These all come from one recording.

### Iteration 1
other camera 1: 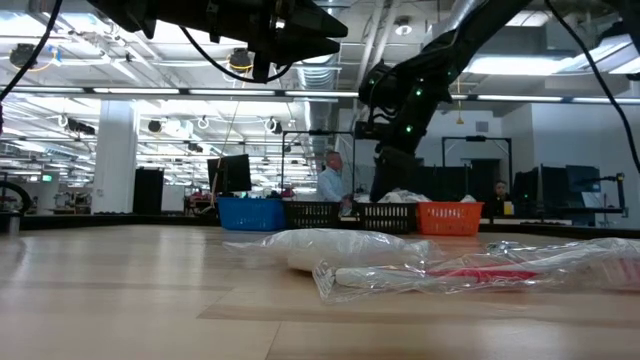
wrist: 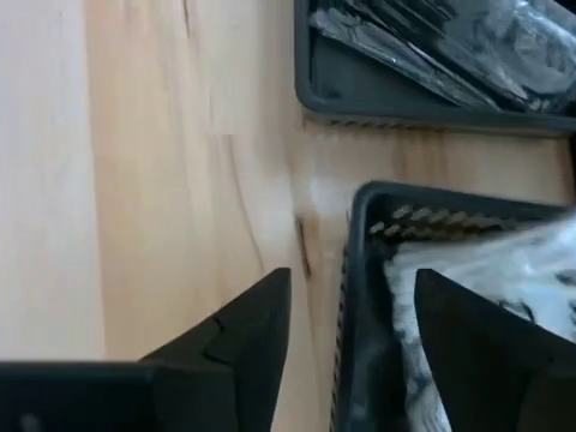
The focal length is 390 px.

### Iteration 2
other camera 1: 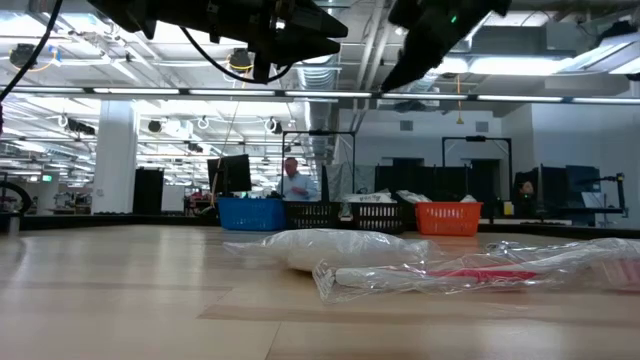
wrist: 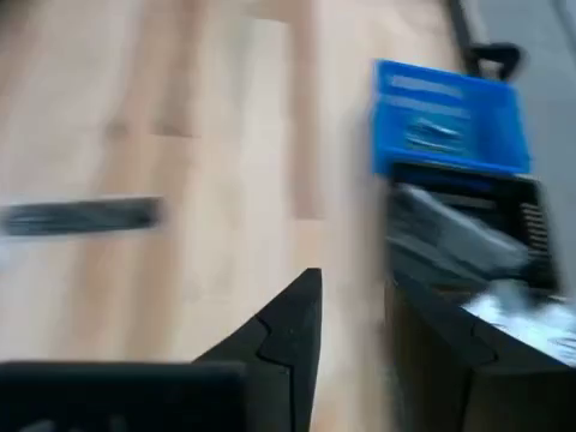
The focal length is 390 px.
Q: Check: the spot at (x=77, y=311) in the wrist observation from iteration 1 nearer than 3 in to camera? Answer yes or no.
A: No
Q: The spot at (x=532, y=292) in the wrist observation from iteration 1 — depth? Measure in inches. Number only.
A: 4.9
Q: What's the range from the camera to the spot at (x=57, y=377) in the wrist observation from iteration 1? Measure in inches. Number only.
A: 1.4
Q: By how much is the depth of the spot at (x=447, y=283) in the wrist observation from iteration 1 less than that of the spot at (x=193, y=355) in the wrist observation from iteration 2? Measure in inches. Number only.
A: 8.5
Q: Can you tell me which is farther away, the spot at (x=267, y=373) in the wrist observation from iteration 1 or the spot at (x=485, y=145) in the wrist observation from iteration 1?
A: spot at (x=485, y=145) in the wrist observation from iteration 1
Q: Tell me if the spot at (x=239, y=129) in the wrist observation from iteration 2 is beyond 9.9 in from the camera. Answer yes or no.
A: Yes
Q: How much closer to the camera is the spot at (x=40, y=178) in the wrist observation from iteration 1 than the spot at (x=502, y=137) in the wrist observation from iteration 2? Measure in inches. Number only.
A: 9.4
